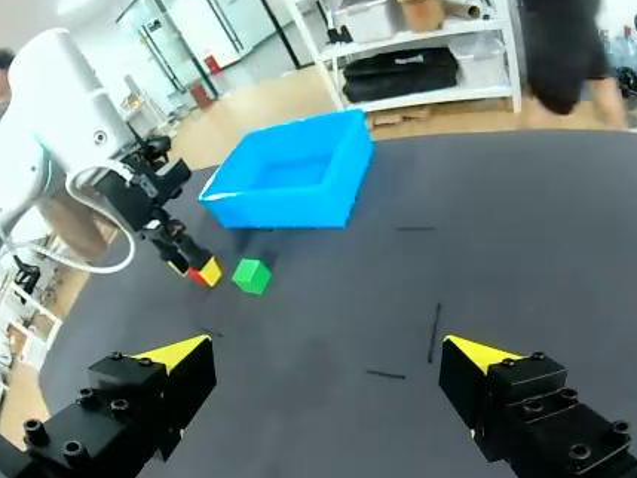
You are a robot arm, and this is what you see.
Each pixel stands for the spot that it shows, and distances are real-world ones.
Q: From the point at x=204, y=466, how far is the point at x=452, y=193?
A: 41.8 centimeters
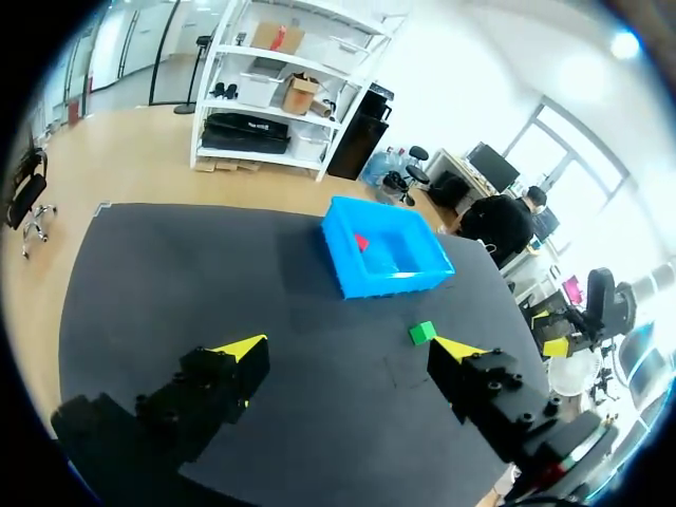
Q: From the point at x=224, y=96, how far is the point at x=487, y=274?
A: 182.0 centimeters
